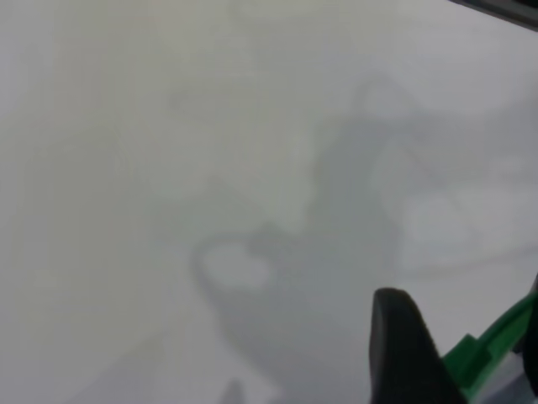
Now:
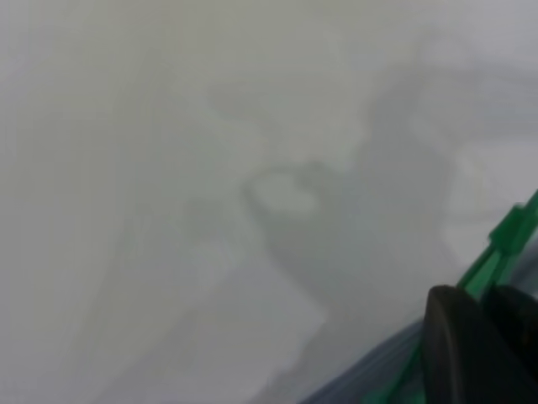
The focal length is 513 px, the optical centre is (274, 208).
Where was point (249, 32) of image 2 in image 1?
[179, 52]
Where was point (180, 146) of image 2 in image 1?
[106, 169]
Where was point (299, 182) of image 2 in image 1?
[231, 205]
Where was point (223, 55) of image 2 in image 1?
[152, 76]
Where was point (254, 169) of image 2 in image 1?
[184, 192]
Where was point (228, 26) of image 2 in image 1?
[158, 45]
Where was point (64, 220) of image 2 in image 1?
out of view
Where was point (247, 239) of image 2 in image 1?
[177, 265]
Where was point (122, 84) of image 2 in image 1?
[45, 105]
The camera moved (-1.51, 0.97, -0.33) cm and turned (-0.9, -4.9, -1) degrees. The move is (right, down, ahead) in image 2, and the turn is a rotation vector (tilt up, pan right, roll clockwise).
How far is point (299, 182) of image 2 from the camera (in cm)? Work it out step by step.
Match in image 1: (231, 205)
Lens distortion: small
Corrected for the turn = (231, 205) rotated by (0.9, 4.9, 1) degrees = (275, 197)
Disparity in x = 275 - 299 = -24 px
Pixels from centre = 275 - 274 = 1 px
Depth = (focal length * move right - pixels from centre * move ahead) / disparity = (513 * (-1.51) - 1 * (-0.33)) / (-24) = (-774.63 - (-0.33)) / (-24) = -774.3 / (-24) = 32.3 cm
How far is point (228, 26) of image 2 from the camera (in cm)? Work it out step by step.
Match in image 1: (158, 45)
Lens distortion: small
Corrected for the turn = (158, 45) rotated by (0.9, 4.9, 1) degrees = (206, 37)
Disparity in x = 206 - 228 = -22 px
Pixels from centre = 206 - 274 = -68 px
Depth = (focal length * move right - pixels from centre * move ahead) / disparity = (513 * (-1.51) - (-68) * (-0.33)) / (-22) = (-774.63 - 22.44) / (-22) = -797.07 / (-22) = 36.2 cm
